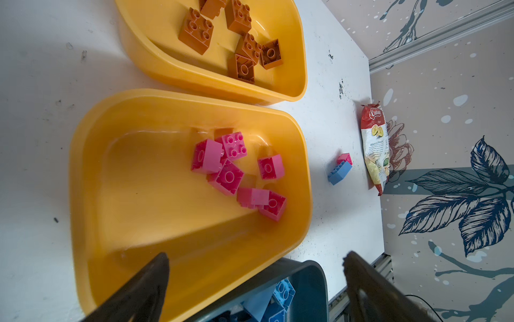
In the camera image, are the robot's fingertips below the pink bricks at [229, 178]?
Yes.
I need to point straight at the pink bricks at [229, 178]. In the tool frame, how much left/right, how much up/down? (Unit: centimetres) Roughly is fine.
The alignment correction needed for the pink bricks at [229, 178] in the gripper's frame is 3 centimetres to the left and 3 centimetres down.
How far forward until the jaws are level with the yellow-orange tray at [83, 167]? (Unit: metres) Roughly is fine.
Roughly 0.03 metres.
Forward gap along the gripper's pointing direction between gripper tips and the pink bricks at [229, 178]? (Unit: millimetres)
127 millimetres ahead.
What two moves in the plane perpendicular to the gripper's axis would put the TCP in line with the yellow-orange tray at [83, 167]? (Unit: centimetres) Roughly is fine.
Move the gripper 10 centimetres to the left and 4 centimetres up.
